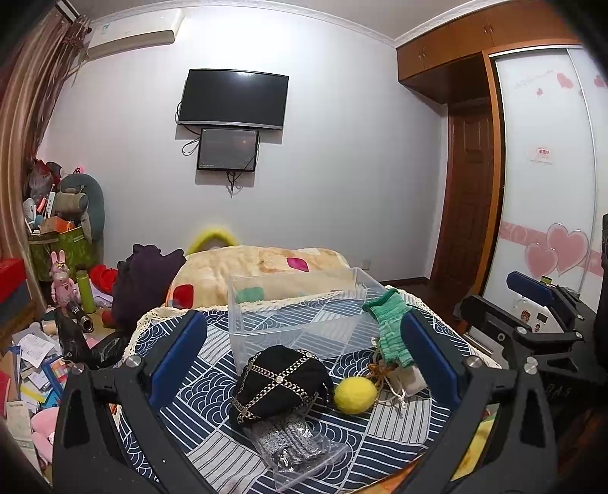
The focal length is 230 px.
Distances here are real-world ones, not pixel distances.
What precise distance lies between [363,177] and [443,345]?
1.892 meters

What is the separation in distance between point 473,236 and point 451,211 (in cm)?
36.8

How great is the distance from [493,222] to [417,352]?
143.8 cm

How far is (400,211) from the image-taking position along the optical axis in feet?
6.673

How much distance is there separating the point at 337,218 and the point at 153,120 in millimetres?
1594

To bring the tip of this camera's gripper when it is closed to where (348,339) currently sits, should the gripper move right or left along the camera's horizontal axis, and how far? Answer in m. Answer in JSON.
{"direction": "right", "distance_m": 0.061}

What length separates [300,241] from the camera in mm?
1788

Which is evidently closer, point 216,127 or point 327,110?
point 216,127

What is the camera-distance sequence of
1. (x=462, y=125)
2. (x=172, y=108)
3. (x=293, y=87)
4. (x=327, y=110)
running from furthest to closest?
(x=462, y=125) > (x=327, y=110) > (x=293, y=87) > (x=172, y=108)

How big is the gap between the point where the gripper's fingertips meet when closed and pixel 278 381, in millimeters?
109

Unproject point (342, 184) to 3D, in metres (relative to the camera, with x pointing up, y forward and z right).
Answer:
(0.480, 1.777, 0.299)

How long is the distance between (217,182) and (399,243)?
168.9cm

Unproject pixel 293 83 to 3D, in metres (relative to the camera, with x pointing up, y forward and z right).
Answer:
(1.206, 1.435, -0.086)

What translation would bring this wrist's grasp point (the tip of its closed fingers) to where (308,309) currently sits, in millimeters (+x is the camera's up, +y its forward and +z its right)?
(-88, 306, 7)

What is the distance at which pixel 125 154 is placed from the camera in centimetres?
118.0

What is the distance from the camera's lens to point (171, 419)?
17.9cm

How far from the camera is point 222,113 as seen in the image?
1.290 meters

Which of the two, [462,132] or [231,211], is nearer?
[231,211]

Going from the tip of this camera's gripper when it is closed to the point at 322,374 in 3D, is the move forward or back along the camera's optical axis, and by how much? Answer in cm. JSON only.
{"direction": "forward", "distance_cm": 8.3}

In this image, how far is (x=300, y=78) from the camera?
4.715ft

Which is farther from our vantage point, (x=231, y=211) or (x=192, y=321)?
(x=231, y=211)

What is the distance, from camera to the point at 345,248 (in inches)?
76.29

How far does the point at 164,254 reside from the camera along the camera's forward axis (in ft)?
4.812

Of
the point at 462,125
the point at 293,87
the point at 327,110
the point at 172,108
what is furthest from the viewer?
the point at 462,125

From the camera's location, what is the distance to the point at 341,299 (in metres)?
0.478

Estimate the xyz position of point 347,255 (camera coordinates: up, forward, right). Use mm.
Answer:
(-78, 1962, 359)

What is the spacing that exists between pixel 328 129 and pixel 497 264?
4.957ft
